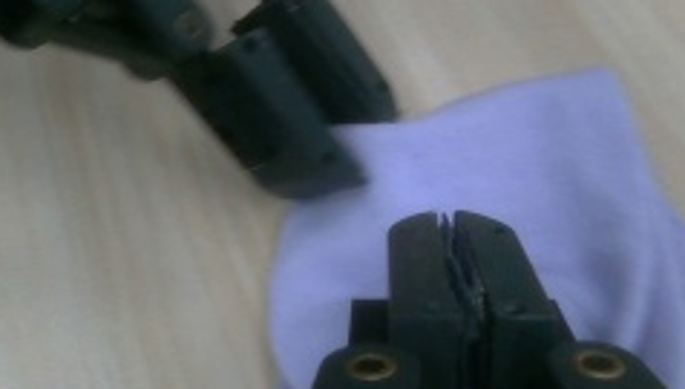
measured distance the cloth at pixel column 585, row 185 to the spot at column 531, row 154: 1.3 cm.
lens-to-cloth at pixel column 585, row 185 distance: 12.9 cm.
depth of the spot at column 438, row 295: 7.7 cm.
